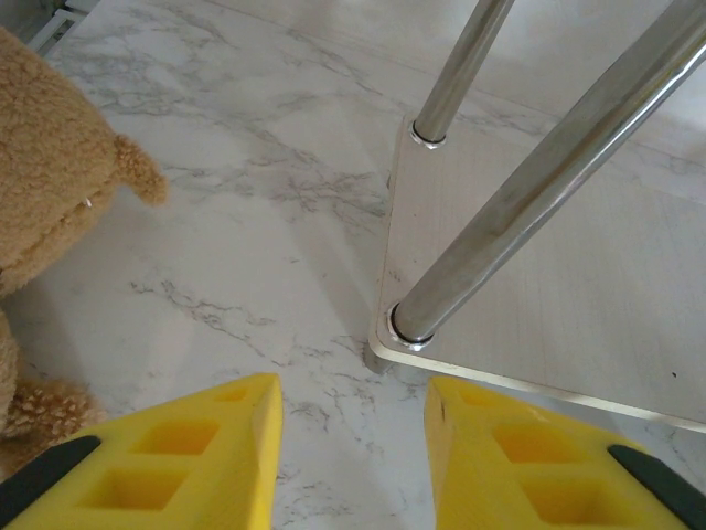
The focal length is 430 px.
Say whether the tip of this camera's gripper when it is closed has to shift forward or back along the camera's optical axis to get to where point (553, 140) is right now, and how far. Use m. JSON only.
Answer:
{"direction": "forward", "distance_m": 0.029}

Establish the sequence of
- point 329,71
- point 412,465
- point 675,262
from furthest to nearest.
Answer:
point 329,71 → point 675,262 → point 412,465

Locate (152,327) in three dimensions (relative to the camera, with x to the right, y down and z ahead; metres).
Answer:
(-0.127, 0.041, 0.275)

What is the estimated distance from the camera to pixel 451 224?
292 millimetres

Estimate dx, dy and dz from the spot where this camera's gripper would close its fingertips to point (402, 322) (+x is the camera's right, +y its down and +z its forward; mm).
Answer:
(27, 3, 141)

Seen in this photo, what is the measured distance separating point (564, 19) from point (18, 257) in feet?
1.573

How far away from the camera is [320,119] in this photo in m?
0.404

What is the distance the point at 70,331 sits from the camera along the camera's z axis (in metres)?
0.262

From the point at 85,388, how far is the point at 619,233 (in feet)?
1.257

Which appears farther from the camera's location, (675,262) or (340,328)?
(675,262)

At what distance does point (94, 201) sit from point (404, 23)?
34.6cm

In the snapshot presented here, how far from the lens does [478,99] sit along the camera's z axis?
480 millimetres

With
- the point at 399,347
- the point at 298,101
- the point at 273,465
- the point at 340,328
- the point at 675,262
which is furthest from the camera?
the point at 298,101

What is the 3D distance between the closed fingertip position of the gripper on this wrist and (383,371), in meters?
0.208

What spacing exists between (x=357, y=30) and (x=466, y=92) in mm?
220

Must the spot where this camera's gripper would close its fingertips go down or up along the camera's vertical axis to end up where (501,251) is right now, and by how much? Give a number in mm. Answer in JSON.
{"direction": "up", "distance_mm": 34}

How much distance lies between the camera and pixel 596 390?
0.257 m

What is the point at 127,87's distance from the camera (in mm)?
367

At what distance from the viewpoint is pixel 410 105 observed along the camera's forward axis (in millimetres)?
446

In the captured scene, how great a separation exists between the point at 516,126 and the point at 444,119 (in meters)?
0.206

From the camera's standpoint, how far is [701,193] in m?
0.497

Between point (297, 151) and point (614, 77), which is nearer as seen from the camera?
point (614, 77)

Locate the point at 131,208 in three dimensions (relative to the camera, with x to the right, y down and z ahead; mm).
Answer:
(-160, -40, 313)

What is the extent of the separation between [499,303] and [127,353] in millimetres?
233

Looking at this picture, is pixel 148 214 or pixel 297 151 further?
pixel 297 151

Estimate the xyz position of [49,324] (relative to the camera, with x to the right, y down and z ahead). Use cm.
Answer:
(-18.5, 3.7, 26.1)

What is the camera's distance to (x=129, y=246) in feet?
0.977
